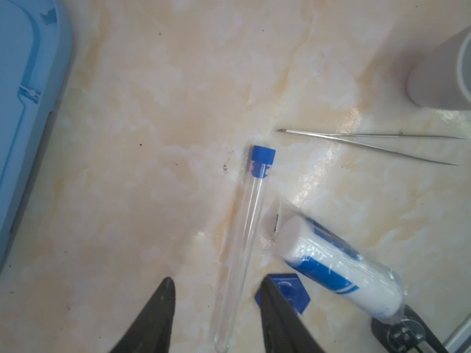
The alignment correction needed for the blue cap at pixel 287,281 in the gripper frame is 6 cm to the right and 5 cm down.
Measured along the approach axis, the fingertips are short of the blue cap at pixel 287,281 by 4 cm.
